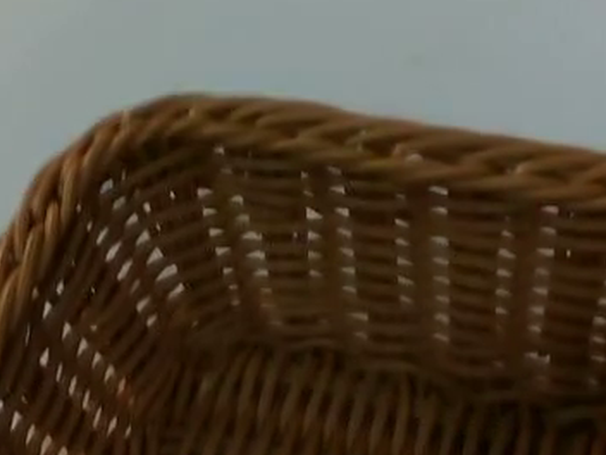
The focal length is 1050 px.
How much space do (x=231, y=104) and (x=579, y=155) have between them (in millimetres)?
74

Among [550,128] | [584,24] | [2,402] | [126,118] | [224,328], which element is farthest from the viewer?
[584,24]

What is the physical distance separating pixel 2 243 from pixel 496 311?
110mm

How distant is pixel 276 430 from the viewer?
0.25 m

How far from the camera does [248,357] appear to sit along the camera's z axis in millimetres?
256

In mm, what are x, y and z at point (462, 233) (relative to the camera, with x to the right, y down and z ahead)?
(34, 1, 229)

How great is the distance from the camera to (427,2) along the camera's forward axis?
0.34 meters

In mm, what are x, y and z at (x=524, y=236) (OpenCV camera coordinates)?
(46, 2, 225)

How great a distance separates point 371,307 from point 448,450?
0.04 m

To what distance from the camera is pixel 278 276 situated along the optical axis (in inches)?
9.89

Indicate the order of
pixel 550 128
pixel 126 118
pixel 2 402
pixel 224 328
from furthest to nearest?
pixel 550 128 > pixel 224 328 > pixel 126 118 > pixel 2 402

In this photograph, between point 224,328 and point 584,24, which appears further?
point 584,24

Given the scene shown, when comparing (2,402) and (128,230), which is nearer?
(2,402)

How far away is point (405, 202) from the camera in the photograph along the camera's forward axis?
0.751 feet

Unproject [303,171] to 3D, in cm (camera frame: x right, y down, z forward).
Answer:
(0.0, -1.2, 23.3)

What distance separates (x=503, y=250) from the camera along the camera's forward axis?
229mm

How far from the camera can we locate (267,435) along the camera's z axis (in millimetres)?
244

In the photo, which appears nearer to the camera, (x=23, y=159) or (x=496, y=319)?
(x=496, y=319)

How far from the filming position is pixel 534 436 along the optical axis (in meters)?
0.24

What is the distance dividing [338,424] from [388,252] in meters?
0.04

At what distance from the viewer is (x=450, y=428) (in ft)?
0.80

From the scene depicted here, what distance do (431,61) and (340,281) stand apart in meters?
0.10

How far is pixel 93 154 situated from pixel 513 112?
0.13 metres
